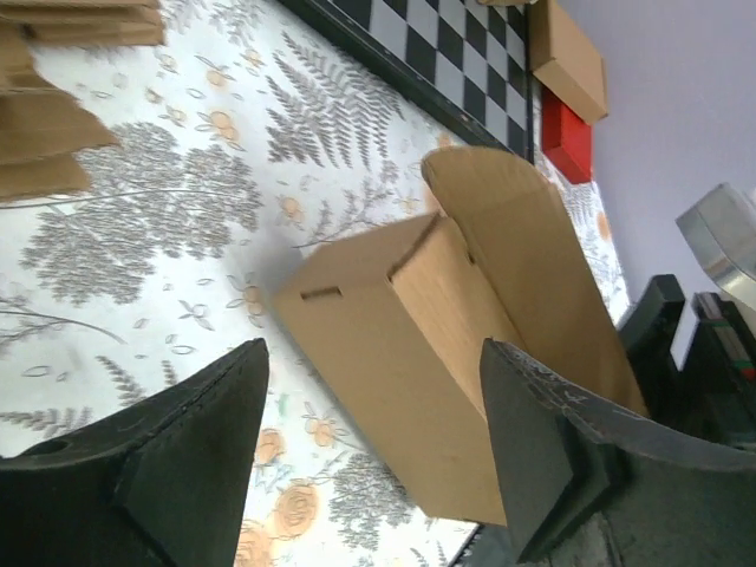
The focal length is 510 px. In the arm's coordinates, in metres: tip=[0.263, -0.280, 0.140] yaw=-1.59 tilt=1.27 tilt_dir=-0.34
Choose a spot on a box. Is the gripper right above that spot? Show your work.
Box: at (395, 301)
Where the gripper would land: (178, 379)
Offset right in the picture ~ 0.044 m
Offset up in the picture ~ 0.030 m
Picture right, in the arm's axes = (cos(yaw), sin(yaw)) = (cos(-1.59), sin(-1.59)) = (-0.019, -1.000)
Picture up, in the arm's axes = (-sin(yaw), cos(yaw)) = (1.000, -0.019)
Move = offset right * picture right + offset up * picture up = 0.044 * (-0.019, -1.000) + 0.030 * (1.000, -0.019) = (0.029, -0.045) m
New position = tip + move = (0.263, -0.280) + (0.029, -0.045) = (0.292, -0.325) m
Length of the move = sqrt(0.029**2 + (-0.045)**2) = 0.054 m
Lined up (within 0.02 m)? 0.054 >= 0.02, so no
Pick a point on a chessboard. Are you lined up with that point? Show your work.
Chessboard: at (440, 46)
Where the gripper would land: (178, 379)
Offset right in the picture ~ 0.172 m
Offset up in the picture ~ 0.276 m
Picture right, in the arm's axes = (cos(yaw), sin(yaw)) = (cos(-1.59), sin(-1.59)) = (-0.019, -1.000)
Picture up, in the arm's axes = (-sin(yaw), cos(yaw)) = (1.000, -0.019)
Move = offset right * picture right + offset up * picture up = 0.172 * (-0.019, -1.000) + 0.276 * (1.000, -0.019) = (0.273, -0.177) m
New position = tip + move = (0.263, -0.280) + (0.273, -0.177) = (0.536, -0.457) m
Length of the move = sqrt(0.273**2 + (-0.177)**2) = 0.325 m
Lined up (within 0.02 m)? 0.325 >= 0.02, so no
